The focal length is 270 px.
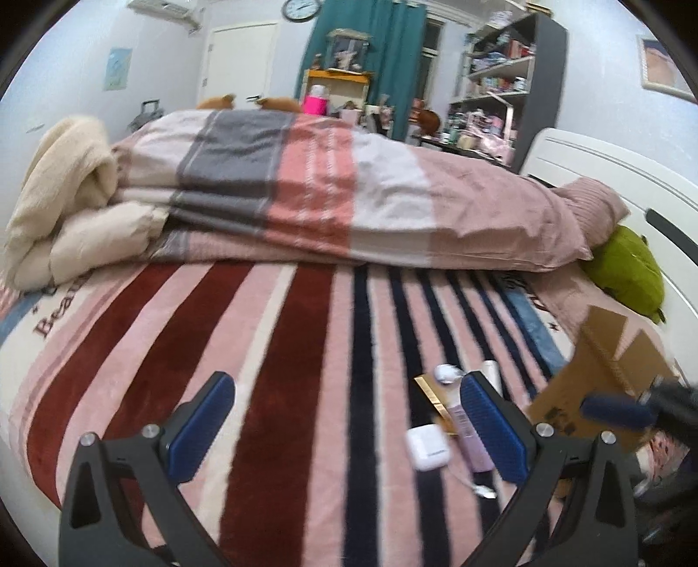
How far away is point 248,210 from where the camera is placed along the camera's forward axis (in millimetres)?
435

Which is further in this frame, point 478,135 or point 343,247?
point 478,135

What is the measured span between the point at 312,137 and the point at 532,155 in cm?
133.2

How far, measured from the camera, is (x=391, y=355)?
0.35 metres

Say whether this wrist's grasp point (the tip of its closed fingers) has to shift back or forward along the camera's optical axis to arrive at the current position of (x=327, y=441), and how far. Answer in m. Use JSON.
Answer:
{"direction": "forward", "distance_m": 0.107}

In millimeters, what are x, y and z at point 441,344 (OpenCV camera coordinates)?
(143, 75, 388)

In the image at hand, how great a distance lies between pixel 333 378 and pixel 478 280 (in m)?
0.46

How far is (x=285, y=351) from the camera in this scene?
324 millimetres

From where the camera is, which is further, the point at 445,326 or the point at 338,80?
the point at 338,80

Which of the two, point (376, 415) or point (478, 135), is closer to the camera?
point (376, 415)

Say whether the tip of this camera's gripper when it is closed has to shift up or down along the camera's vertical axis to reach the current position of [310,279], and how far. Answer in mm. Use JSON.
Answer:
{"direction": "up", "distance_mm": 62}

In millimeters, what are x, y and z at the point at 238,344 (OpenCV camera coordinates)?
(-138, 62, 314)

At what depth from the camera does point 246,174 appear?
1.429ft

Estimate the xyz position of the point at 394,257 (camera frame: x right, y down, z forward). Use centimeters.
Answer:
(9.0, -7.3, 50.8)

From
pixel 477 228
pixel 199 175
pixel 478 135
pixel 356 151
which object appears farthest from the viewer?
pixel 478 135

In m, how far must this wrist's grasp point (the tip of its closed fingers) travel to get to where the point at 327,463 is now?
0.15

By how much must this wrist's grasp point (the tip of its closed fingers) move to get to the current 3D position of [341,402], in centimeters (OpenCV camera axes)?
(-0.6, 8.4, 14.9)

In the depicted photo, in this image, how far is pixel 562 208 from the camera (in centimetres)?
47.4

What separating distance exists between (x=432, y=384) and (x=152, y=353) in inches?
13.98

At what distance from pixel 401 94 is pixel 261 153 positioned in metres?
2.49

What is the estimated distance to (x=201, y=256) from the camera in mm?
427

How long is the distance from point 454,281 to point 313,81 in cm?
262.7

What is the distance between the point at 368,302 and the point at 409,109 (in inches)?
105.82

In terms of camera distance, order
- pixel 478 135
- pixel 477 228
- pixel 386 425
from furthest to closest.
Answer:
pixel 478 135 > pixel 477 228 > pixel 386 425

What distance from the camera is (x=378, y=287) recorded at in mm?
487

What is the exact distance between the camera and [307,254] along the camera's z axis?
0.49m

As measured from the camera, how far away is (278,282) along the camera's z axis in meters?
0.44
